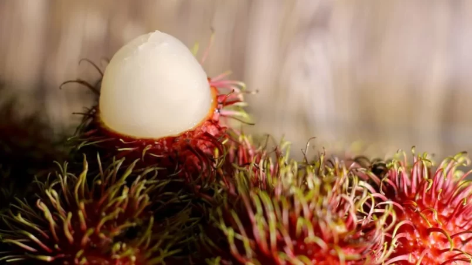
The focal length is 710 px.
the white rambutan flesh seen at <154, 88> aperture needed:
2.9 cm
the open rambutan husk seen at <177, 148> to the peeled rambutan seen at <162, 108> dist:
1.1 cm
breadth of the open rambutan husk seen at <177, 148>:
4.9 cm
